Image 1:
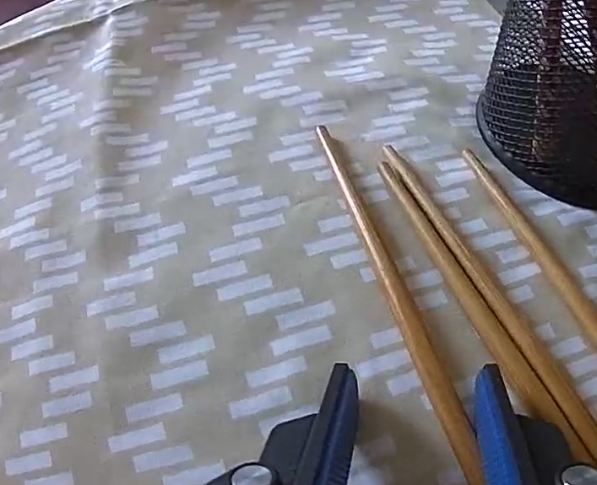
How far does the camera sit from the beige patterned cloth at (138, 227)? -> 16.3 cm
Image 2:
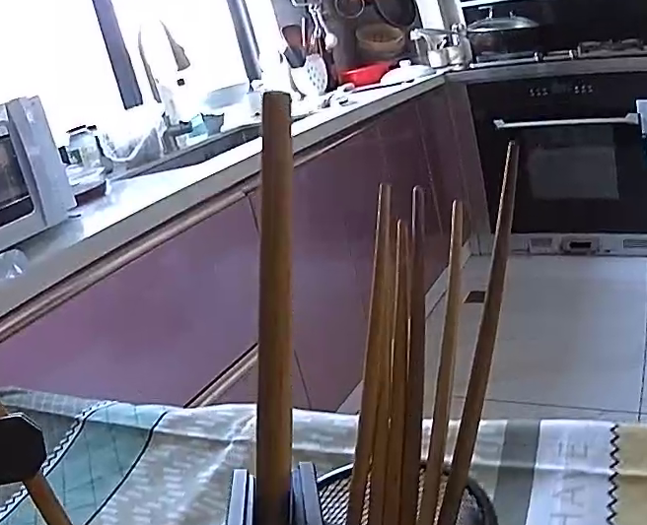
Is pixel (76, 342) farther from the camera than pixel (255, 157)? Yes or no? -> No
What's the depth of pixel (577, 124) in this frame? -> 211.8 cm
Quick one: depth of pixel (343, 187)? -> 160.6 cm
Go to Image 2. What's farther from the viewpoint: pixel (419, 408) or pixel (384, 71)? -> Pixel (384, 71)
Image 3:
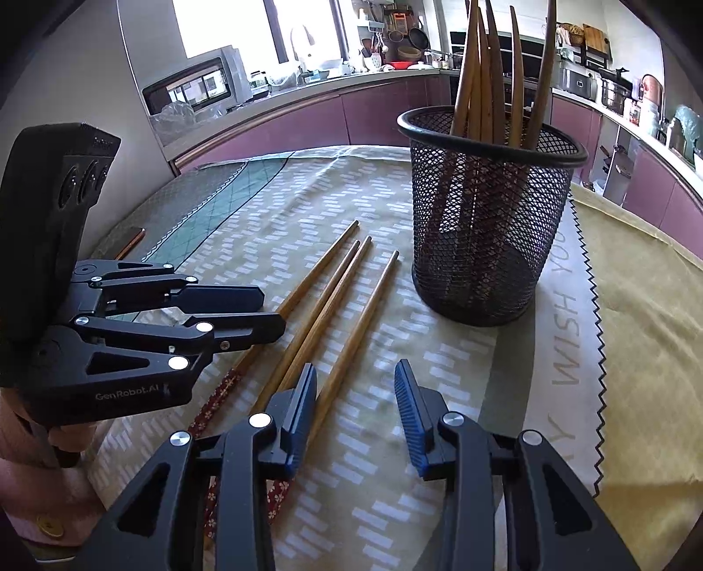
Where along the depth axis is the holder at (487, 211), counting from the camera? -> 8.7 cm
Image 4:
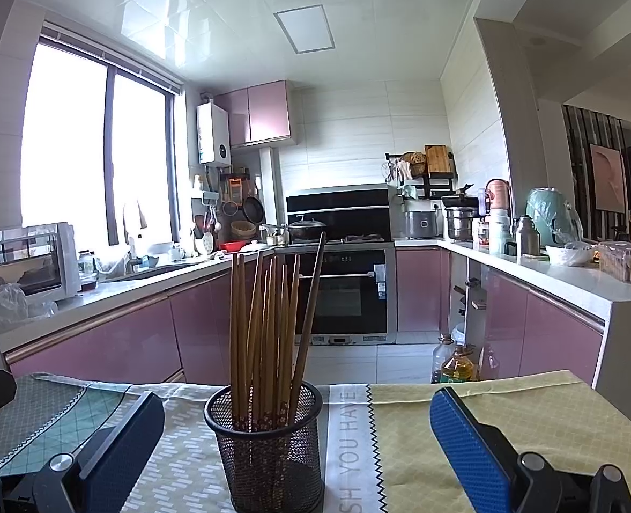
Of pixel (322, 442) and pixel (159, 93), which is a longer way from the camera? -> Pixel (159, 93)
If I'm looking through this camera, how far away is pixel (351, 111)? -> 281.1 cm
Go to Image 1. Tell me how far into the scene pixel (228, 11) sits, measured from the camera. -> 23.4 cm
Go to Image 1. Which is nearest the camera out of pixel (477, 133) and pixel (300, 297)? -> Pixel (300, 297)
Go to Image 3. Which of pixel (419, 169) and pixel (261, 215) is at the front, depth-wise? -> Pixel (419, 169)
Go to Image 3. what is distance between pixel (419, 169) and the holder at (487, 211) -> 3.5 cm
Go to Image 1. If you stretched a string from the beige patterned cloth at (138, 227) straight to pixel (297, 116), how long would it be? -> 7.1 cm
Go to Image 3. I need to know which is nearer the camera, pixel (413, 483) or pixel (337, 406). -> Pixel (413, 483)
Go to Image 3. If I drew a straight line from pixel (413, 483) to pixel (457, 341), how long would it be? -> 7.4 cm
